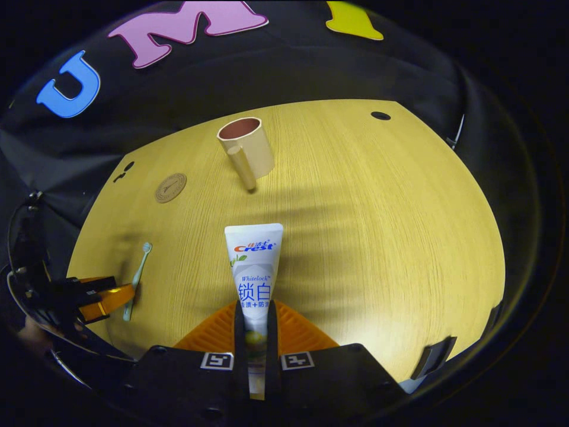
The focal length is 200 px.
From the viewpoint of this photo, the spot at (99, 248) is 31 centimetres away.
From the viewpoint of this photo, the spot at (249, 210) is 29 centimetres away.
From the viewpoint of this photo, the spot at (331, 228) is 25 centimetres away.
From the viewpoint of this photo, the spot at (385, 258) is 22 centimetres away.
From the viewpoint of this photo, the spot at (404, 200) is 26 centimetres away.
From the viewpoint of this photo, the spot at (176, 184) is 37 centimetres away.
